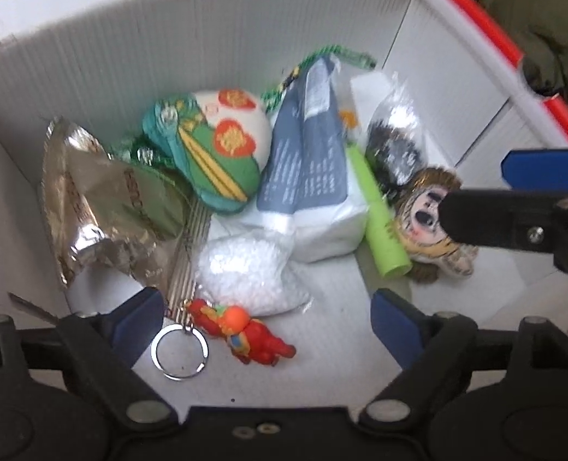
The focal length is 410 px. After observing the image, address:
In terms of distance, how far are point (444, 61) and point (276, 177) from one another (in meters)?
0.14

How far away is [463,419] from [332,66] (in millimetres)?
193

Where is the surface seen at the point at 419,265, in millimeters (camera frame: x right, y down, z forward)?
(77, 21, 223)

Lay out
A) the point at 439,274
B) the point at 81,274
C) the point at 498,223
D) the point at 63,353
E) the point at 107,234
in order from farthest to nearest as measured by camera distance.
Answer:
the point at 439,274 → the point at 81,274 → the point at 107,234 → the point at 498,223 → the point at 63,353

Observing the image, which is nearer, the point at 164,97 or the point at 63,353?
the point at 63,353

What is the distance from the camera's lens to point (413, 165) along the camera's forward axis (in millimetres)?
226

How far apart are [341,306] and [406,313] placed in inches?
4.36

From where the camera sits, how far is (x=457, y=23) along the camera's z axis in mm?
210

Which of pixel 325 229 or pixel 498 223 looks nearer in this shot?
pixel 498 223

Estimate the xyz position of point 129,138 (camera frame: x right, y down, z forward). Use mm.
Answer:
(-95, -55, 232)

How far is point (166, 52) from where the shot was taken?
196 millimetres

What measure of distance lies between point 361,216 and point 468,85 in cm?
12.4

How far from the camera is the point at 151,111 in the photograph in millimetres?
223

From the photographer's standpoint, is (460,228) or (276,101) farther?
(276,101)

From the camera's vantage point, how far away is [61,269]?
167 millimetres

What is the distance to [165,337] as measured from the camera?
0.680 feet

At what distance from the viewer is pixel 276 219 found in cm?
20.9

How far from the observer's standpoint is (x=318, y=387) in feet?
0.68

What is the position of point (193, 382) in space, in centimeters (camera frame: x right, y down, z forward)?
(-4.7, 8.0, 20.1)

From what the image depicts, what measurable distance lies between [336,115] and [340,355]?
0.420ft

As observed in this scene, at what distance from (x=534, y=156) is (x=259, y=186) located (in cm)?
13.9

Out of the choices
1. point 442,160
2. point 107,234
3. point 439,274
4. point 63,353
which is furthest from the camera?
point 442,160

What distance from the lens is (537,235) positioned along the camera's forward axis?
3.71 inches
